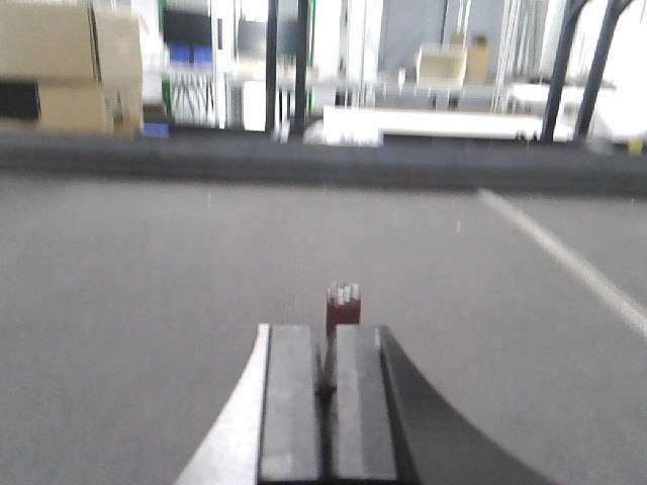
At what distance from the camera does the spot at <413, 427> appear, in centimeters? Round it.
8
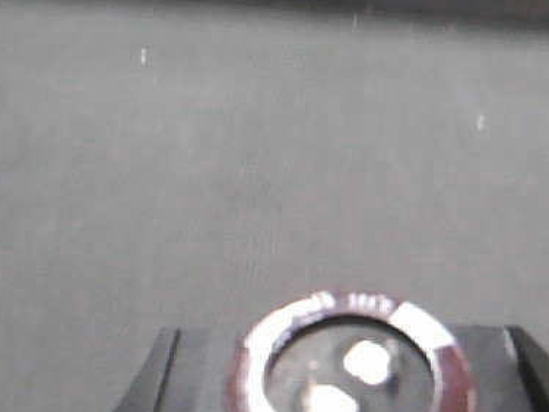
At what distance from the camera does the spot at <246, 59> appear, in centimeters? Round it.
66
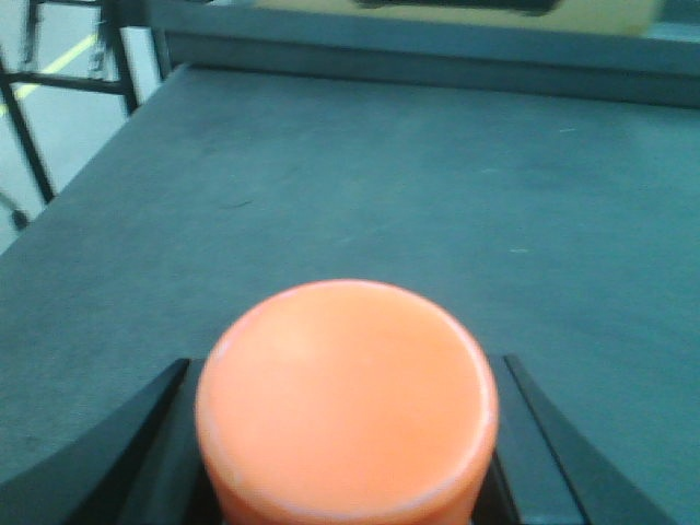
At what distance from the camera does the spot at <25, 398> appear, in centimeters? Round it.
34
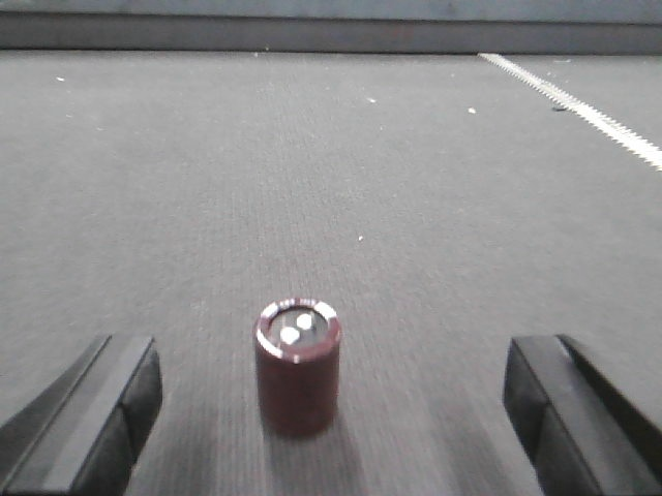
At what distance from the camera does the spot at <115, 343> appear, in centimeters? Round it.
11
